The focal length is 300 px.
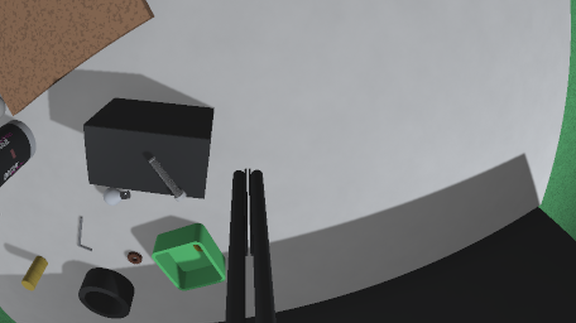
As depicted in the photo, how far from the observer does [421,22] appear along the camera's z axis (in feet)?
1.157

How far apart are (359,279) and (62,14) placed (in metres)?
0.659

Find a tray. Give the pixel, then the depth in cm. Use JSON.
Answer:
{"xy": [190, 260], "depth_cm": 47.0}

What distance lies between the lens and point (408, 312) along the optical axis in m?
0.541

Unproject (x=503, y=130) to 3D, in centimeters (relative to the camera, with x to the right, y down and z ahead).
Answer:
(40.9, -4.7, 47.2)

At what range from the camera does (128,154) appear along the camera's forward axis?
0.880 ft

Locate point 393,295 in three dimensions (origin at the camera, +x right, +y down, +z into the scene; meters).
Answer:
(0.231, 0.290, 0.585)

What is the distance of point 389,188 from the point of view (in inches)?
18.60

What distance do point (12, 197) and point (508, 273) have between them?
39.47 inches

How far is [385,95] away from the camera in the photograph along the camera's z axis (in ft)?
1.291

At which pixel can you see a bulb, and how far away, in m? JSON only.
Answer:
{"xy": [115, 196], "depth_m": 0.369}

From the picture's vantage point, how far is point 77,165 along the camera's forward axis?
14.15 inches

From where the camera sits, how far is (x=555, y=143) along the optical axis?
0.534 metres

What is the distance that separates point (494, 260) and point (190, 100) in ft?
2.364

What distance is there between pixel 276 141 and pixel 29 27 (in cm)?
35.6

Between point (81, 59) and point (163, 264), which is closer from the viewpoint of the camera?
point (81, 59)

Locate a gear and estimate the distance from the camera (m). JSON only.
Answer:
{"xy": [134, 255], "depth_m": 0.442}

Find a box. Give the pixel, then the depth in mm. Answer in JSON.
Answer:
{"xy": [145, 138], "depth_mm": 264}

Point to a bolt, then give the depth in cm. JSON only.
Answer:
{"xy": [168, 181], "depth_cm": 28.0}

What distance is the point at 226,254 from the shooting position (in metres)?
0.478
